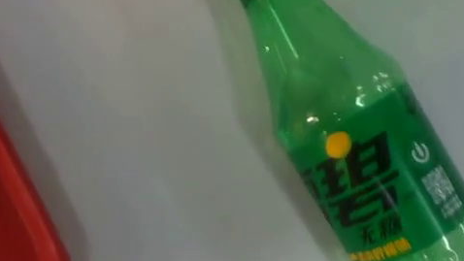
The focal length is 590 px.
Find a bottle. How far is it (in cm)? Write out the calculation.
Location: (358, 139)
Opposite edges: (326, 219), (445, 151)
Apparent size = √((445 − 326)² + (219 − 151)²) = 137 px
True size ≈ 5.6 cm
Depth = focal length × true size / apparent size = 590 × 5.6 / 137 = 24.1 cm
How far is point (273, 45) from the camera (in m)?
0.243
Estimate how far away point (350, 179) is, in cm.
23.6
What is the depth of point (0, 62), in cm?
24.4
